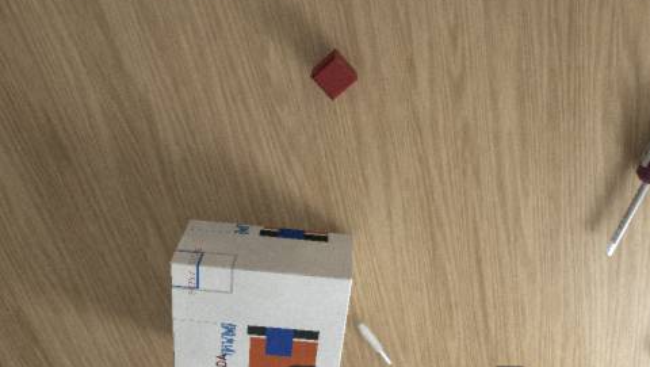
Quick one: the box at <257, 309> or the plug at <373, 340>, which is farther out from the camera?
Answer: The plug
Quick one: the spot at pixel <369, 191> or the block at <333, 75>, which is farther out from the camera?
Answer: The spot at pixel <369, 191>
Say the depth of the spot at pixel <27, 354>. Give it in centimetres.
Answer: Approx. 46.9 cm
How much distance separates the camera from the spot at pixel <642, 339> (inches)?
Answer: Approx. 17.4 in
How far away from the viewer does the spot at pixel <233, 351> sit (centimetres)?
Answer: Approx. 39.0 cm
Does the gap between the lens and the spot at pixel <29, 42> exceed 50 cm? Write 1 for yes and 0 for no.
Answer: 0
